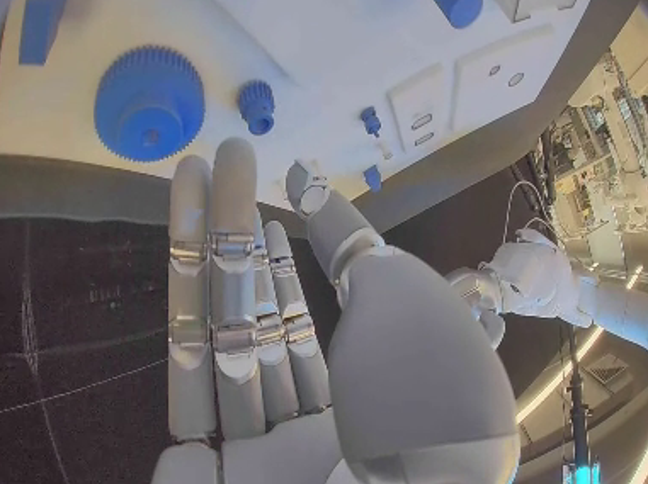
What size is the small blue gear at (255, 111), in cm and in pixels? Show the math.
True size ≈ 2.8 cm
Edge pixels: (255, 80), (255, 135)
Apparent size = 135 - 80 = 55 px
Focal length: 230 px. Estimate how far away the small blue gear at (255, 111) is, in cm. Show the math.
Distance from the camera = focal length · true size / apparent size = 230 · 2.8 / 55 = 11.7 cm
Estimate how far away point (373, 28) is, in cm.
10.4
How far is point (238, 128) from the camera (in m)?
0.143
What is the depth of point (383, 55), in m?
0.128
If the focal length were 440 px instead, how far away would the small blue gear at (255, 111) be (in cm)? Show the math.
Distance from the camera = focal length · true size / apparent size = 440 · 2.8 / 55 = 22.4 cm
